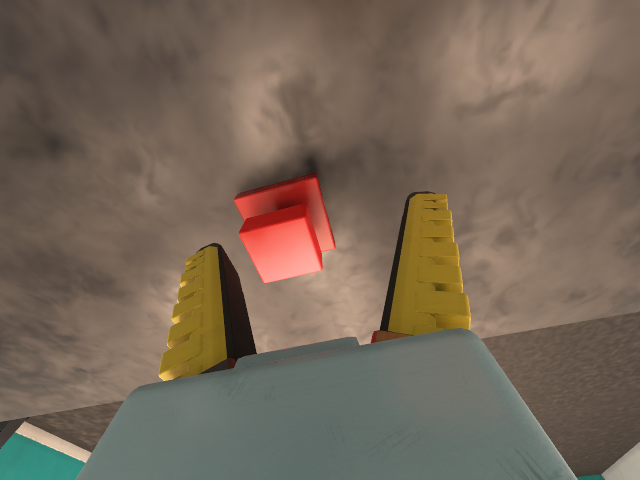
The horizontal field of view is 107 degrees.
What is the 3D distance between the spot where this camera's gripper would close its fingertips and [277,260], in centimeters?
4.4

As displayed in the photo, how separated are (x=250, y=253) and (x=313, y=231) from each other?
4.8 centimetres

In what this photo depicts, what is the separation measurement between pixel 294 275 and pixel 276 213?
0.049 m

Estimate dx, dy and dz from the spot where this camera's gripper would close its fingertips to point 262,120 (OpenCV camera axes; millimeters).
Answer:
(-39, -87, 32)

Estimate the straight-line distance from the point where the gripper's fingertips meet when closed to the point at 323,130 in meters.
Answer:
0.090

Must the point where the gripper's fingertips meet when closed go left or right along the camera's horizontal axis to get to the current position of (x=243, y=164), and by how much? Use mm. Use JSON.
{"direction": "left", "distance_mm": 58}

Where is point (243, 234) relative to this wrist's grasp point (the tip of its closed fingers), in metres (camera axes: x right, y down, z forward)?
(-0.049, -0.003, 0.018)

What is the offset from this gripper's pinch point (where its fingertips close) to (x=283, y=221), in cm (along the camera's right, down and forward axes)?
(-2.1, -1.2, 1.5)

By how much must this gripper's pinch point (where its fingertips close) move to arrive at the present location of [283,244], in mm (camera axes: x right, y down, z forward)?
(-22, 3, 23)

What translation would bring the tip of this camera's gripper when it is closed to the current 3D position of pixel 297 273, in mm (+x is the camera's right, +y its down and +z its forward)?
(-14, 26, 37)

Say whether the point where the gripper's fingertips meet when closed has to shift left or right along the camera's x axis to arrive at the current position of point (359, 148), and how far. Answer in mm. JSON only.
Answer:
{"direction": "right", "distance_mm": 34}

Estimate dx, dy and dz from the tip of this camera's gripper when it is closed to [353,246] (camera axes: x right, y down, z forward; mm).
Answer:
(36, 7, 92)

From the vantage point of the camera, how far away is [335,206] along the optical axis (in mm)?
209

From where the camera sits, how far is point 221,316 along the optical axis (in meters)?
0.086

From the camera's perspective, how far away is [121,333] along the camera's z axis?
29.2cm

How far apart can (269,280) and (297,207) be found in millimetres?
60

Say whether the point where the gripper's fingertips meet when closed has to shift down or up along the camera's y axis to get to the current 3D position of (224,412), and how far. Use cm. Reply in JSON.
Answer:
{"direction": "down", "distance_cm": 3.3}

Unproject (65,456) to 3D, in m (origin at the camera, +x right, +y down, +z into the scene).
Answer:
(-2.696, 2.293, 2.492)

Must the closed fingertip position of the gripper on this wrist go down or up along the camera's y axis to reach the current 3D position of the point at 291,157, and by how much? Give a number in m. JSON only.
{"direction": "up", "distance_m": 0.065}

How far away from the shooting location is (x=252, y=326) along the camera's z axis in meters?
0.291
